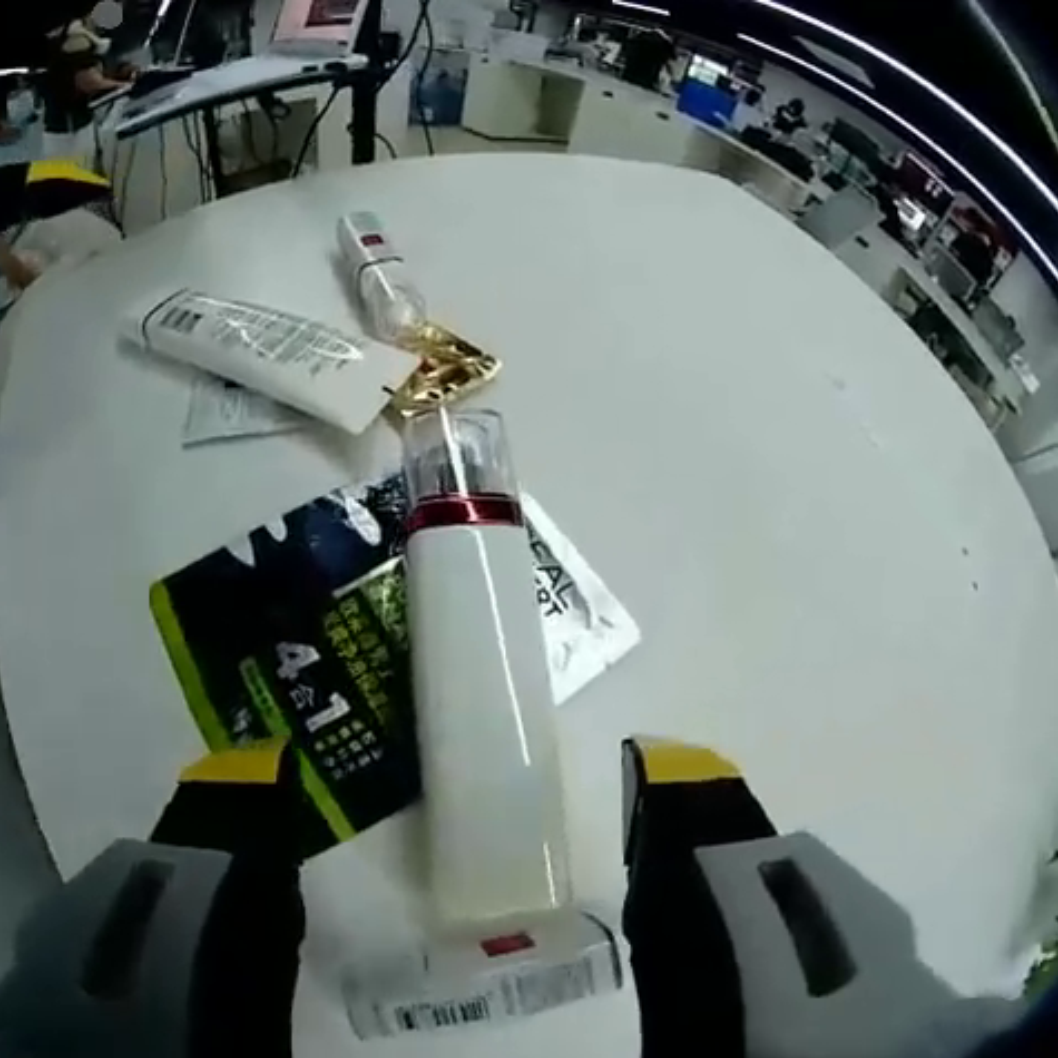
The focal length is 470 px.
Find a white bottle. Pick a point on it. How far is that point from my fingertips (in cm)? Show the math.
Where the fingertips would meet: pixel (501, 727), depth ≈ 12.8 cm
White bottle: pixel (477, 635), depth ≈ 12.9 cm
Ahead = object depth - fingertip depth = 12.9 - 12.8 = 0.1 cm
Right of the fingertips ≈ -0.7 cm
Down from the fingertips ≈ -2.7 cm
Total distance = sqrt(ahead^2 + right^2 + down^2) = sqrt(0.1^2 + (-0.7)^2 + (-2.7)^2) = 2.8 cm
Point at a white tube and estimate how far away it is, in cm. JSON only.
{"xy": [324, 373], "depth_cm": 19.8}
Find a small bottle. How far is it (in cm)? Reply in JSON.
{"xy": [393, 306], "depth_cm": 22.8}
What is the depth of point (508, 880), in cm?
9.9
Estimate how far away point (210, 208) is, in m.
0.326
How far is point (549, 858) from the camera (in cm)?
10.4
